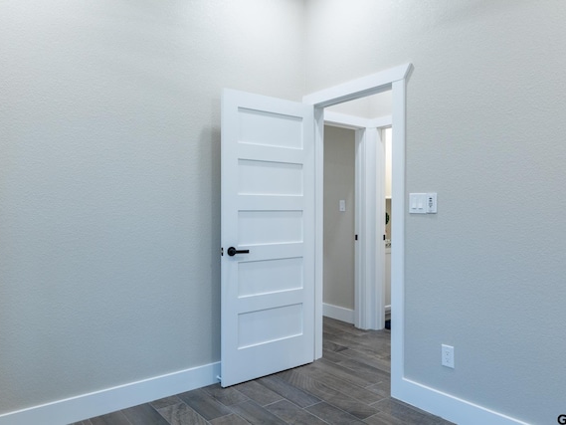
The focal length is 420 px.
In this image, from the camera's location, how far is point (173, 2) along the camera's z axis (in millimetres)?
2765

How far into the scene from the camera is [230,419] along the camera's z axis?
7.81ft

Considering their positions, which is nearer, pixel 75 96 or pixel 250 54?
pixel 75 96

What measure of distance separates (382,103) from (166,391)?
316 cm

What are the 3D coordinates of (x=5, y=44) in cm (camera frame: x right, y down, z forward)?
(-146, -88, 223)

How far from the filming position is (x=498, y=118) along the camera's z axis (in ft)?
7.03

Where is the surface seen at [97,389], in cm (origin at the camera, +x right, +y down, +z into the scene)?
(-109, 105, 250)

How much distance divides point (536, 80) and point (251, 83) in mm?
1898

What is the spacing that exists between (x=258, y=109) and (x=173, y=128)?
59cm

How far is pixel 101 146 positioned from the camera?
98.4 inches

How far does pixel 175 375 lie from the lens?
9.09 feet

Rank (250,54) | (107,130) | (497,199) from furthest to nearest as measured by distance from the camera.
(250,54) > (107,130) > (497,199)

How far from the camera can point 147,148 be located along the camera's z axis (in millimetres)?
2664

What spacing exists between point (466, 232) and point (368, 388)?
1269 mm

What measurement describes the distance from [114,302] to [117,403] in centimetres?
61

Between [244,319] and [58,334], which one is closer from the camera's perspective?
[58,334]

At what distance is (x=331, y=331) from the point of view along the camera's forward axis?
418 centimetres

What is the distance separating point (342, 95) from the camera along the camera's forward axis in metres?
3.05

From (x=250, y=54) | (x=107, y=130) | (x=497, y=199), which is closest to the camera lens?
(x=497, y=199)

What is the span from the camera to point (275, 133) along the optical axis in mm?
3032

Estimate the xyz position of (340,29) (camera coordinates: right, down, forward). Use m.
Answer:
(0.43, -1.37, 3.09)

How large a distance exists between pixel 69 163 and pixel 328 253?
307cm

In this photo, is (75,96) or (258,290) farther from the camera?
(258,290)
